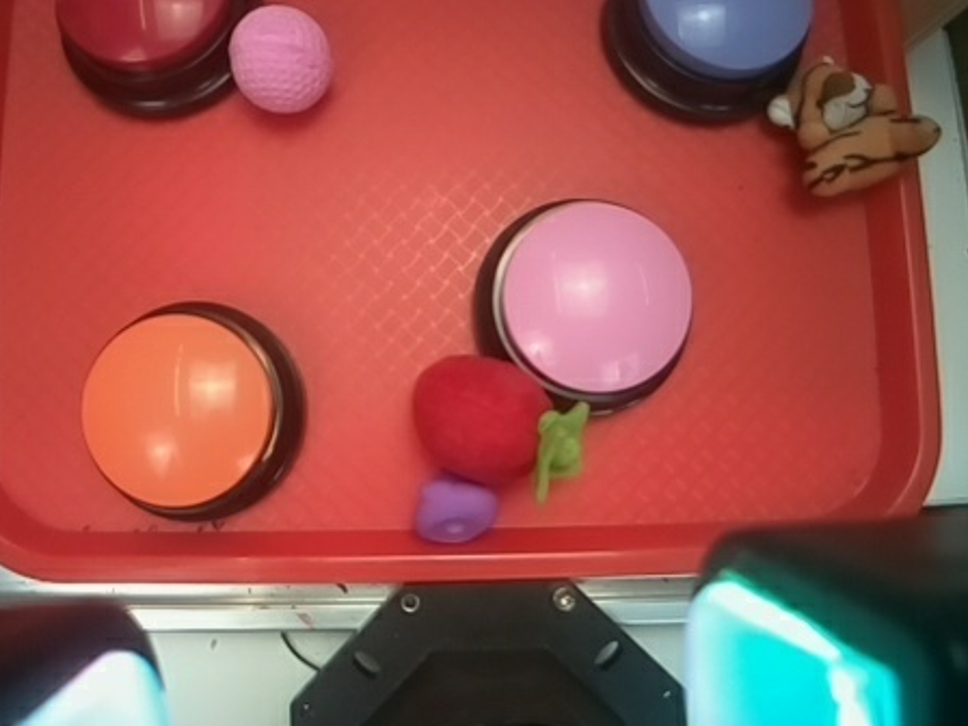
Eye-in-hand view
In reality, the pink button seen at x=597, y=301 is 7.6 cm wide.
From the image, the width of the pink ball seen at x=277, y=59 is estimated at 3.8 cm.
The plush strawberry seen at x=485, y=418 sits 25.3 cm from the camera.
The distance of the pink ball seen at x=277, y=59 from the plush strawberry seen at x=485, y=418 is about 15.3 cm.
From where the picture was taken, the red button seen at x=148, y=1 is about 26.6 cm away.
